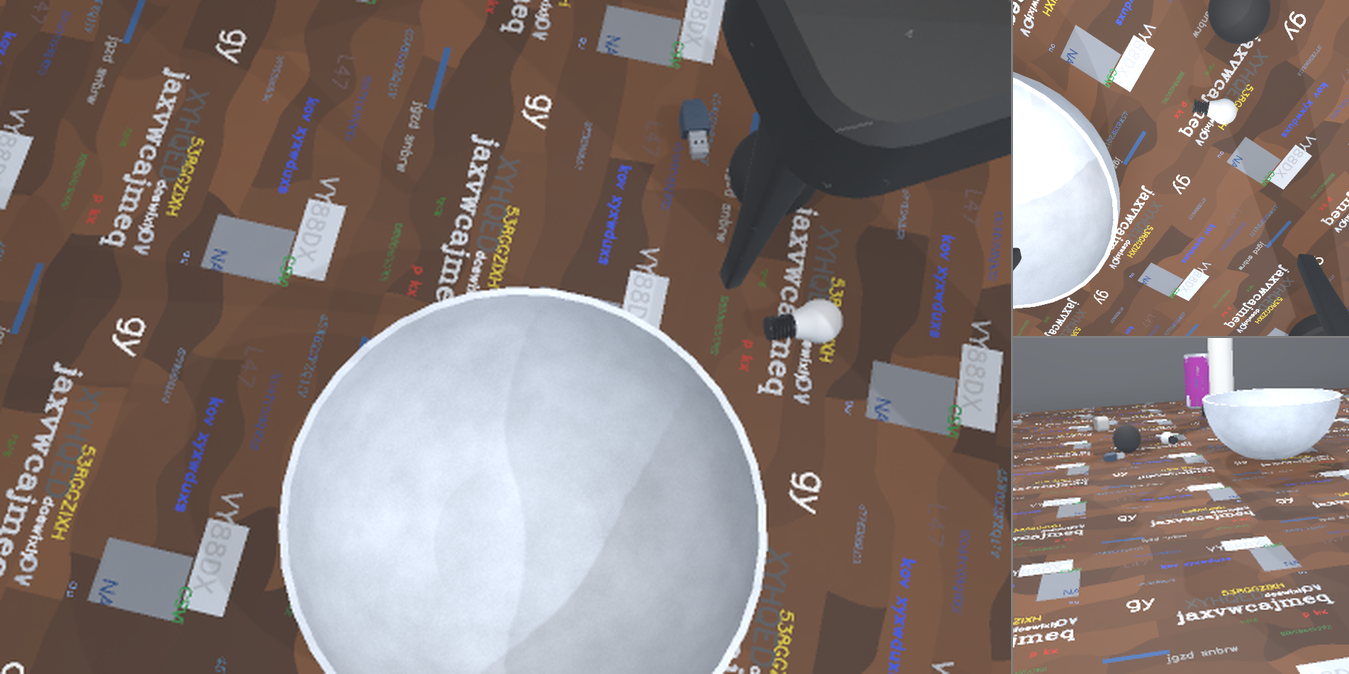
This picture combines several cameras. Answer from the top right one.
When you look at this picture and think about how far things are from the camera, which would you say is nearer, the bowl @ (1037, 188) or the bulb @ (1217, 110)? the bulb
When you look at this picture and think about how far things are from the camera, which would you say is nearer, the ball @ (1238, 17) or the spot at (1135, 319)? the ball @ (1238, 17)
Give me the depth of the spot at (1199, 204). approximately 31.6 centimetres
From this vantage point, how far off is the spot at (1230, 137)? approximately 28.9 centimetres
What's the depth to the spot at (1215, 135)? approximately 28.9 centimetres
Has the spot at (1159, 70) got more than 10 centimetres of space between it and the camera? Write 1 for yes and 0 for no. 1
